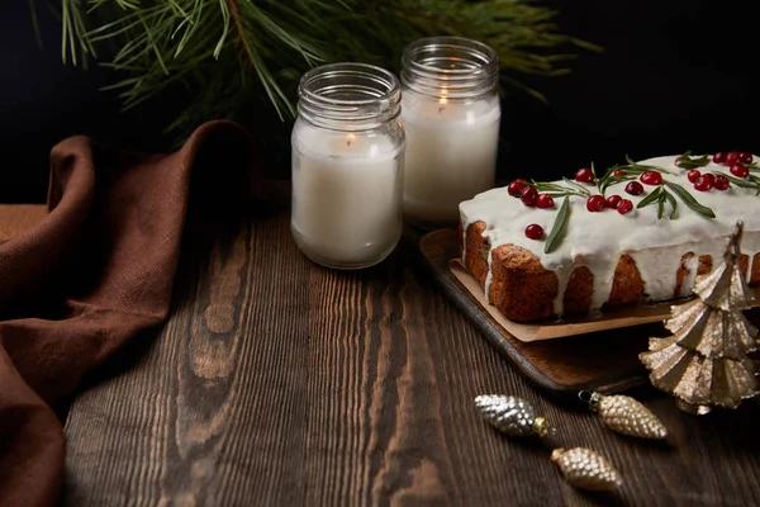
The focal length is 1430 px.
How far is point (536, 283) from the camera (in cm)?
88.2
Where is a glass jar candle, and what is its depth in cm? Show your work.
Location: (348, 165)
Opposite edges: (346, 266), (348, 64)
Size in the image = sqrt((348 - 346)^2 + (266 - 64)^2) = 202 px
True size: about 13.4 cm
Distance = focal length * true size / size in the image = 1430 * 13.4 / 202 = 94.9 cm
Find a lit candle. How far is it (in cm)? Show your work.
Location: (447, 126)
Opposite edges: (440, 224), (455, 37)
Size in the image = sqrt((455 - 440)^2 + (224 - 37)^2) = 188 px
True size: about 13.0 cm
Distance = focal length * true size / size in the image = 1430 * 13.0 / 188 = 98.9 cm
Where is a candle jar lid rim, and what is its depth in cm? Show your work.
Location: (350, 93)
Opposite edges: (298, 91), (400, 94)
Size in the image = sqrt((400 - 298)^2 + (94 - 91)^2) = 102 px
True size: about 6.8 cm
Distance = focal length * true size / size in the image = 1430 * 6.8 / 102 = 95.3 cm
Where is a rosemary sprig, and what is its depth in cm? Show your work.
Location: (561, 189)
Opposite edges: (528, 184), (590, 193)
Size in the image = sqrt((590 - 528)^2 + (193 - 184)^2) = 63 px
True size: about 4.0 cm
Distance = focal length * true size / size in the image = 1430 * 4.0 / 63 = 90.8 cm
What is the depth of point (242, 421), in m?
0.826
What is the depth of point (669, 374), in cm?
83.2
